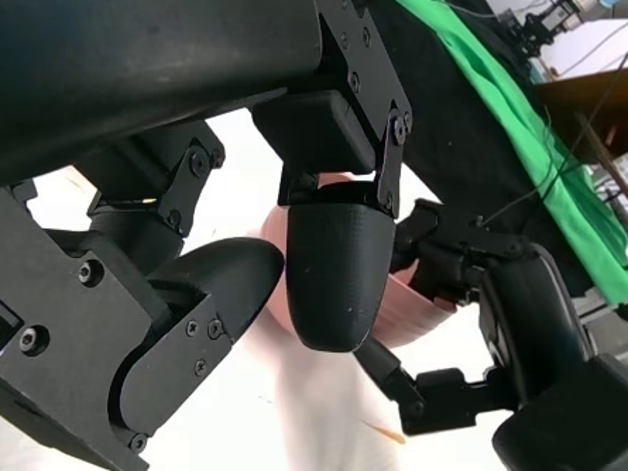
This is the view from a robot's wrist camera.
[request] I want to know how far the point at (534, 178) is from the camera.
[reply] I'd estimate 0.968m.
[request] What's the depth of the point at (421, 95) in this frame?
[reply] The camera is 0.896m from the point at (421, 95).
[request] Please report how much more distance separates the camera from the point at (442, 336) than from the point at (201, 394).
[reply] About 0.235m.
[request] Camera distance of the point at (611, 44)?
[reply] Its depth is about 1.779m.
